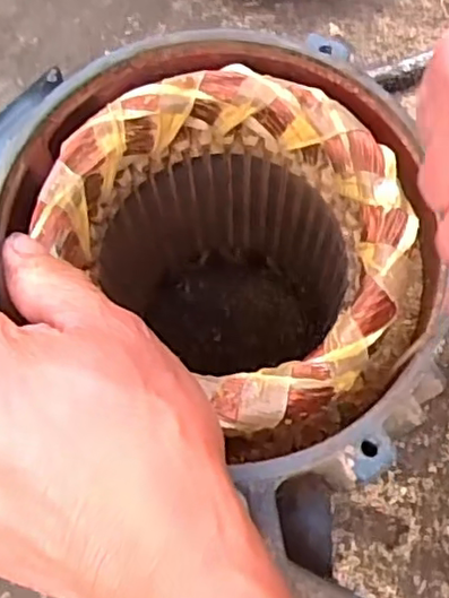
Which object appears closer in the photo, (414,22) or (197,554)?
(197,554)

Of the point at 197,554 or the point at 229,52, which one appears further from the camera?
the point at 229,52

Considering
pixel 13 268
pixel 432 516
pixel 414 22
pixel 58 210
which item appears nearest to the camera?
pixel 13 268

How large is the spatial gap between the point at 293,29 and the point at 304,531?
40.5cm

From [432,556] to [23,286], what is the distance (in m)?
0.32

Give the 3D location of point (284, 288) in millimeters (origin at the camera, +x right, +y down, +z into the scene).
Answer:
(43, -8, 497)

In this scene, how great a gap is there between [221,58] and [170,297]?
22.1 cm

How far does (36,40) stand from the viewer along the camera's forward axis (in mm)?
561

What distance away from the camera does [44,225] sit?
10.80 inches

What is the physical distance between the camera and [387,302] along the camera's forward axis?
262 millimetres

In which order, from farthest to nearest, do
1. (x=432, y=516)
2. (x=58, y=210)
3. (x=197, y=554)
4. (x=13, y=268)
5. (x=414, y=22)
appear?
(x=414, y=22) → (x=432, y=516) → (x=58, y=210) → (x=13, y=268) → (x=197, y=554)

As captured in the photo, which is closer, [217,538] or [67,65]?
[217,538]

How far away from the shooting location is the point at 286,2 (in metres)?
0.57

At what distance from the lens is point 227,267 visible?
493 mm

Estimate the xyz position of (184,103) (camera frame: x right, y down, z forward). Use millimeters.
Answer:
(-17, -84, 296)

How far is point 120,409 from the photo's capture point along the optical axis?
0.21 m

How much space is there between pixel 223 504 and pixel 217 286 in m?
0.30

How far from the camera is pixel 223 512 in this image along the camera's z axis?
0.20m

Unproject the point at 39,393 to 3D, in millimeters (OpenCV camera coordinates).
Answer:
(-53, 27, 206)

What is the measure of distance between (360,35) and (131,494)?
46.6 centimetres

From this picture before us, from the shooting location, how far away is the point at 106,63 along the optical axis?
297 millimetres

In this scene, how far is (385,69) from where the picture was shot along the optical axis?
52.9 centimetres

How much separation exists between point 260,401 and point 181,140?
13.2 centimetres
